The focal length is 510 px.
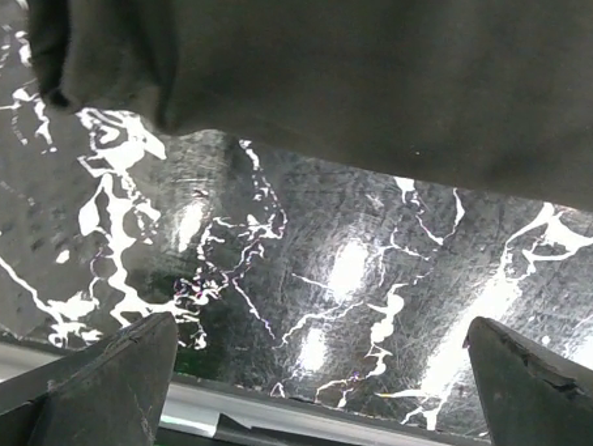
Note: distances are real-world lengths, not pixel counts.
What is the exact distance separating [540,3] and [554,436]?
98mm

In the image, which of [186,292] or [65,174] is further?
[186,292]

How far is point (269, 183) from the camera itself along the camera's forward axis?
6.42 inches

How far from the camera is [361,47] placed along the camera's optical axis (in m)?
0.133

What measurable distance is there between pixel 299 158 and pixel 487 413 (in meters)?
0.091

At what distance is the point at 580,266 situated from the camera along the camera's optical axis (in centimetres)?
16.8

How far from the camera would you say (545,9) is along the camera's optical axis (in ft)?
0.399

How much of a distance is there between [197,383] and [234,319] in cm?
5.4

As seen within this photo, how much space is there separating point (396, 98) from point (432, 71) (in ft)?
0.039

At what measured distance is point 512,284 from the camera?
6.96 inches

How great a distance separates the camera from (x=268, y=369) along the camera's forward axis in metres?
0.226

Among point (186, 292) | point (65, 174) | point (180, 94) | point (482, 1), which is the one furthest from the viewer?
point (186, 292)

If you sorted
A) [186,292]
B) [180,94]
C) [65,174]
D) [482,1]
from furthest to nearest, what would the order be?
[186,292] → [65,174] → [180,94] → [482,1]

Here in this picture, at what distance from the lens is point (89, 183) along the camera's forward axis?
17.2 centimetres

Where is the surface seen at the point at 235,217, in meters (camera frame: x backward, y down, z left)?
(-0.173, -0.002, 0.020)

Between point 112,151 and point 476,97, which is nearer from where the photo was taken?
point 476,97

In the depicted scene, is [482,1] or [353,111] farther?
[353,111]

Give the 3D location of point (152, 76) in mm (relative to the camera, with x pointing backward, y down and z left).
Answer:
(-138, -38, 37)

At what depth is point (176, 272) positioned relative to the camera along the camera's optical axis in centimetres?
19.3

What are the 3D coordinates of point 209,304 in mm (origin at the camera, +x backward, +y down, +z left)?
(-203, 32, 34)

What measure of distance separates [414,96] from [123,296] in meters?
0.137

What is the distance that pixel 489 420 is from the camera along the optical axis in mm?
130

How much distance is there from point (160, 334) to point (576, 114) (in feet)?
0.415
